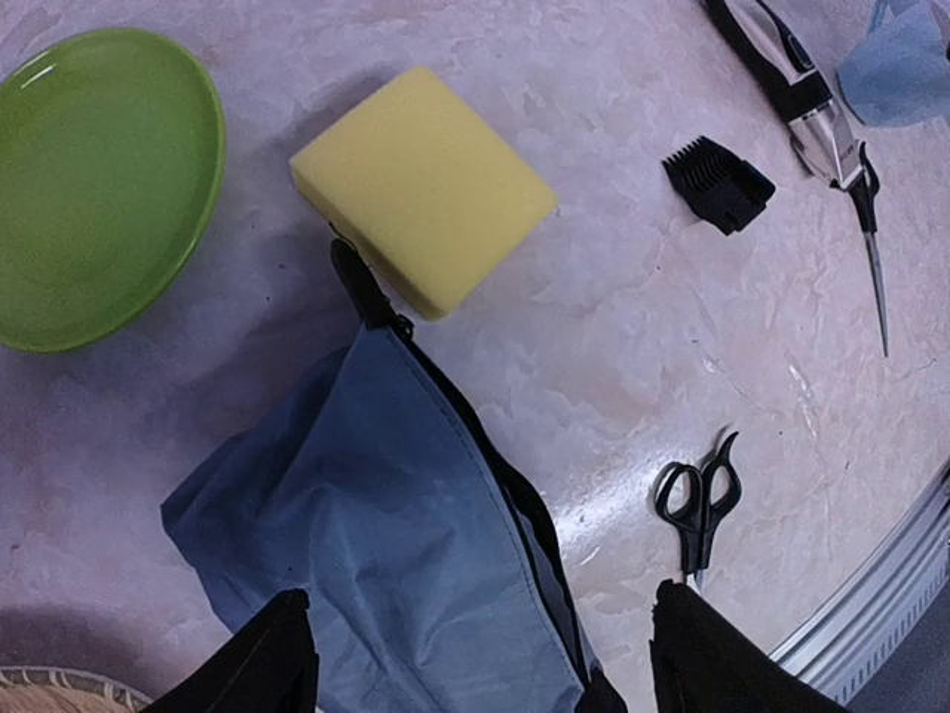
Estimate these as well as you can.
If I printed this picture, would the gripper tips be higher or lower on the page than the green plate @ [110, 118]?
lower
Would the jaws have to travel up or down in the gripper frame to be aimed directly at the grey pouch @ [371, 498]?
down
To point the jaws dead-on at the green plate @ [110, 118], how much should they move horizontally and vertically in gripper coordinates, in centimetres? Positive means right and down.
(-16.4, -10.5)
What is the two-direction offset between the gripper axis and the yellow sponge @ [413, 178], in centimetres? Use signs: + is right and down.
(-2.4, -6.4)
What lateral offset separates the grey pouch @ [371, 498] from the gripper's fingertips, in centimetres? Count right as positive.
-3.5
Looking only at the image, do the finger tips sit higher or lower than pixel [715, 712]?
higher
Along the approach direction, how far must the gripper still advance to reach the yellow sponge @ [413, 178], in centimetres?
13.7
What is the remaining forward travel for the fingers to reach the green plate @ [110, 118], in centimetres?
14.5
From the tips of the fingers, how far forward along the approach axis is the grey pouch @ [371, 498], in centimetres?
6.4
